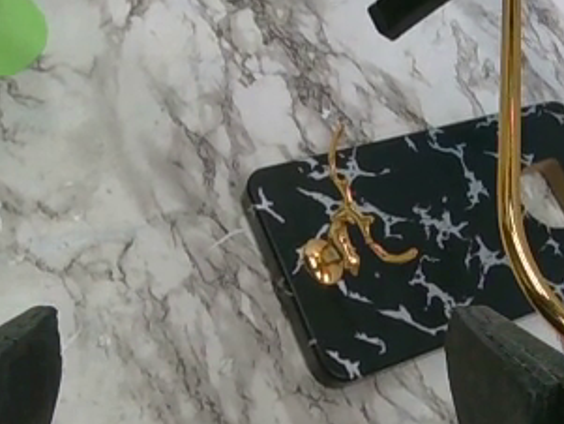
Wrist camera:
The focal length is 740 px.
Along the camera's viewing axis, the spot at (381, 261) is 444 millimetres out.
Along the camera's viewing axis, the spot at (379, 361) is 415 millimetres out.
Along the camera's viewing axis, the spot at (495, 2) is 606 millimetres out.
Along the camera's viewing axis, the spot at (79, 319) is 404 millimetres out.
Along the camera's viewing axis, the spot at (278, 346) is 425 millimetres out.
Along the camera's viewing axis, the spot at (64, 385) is 386 millimetres out.
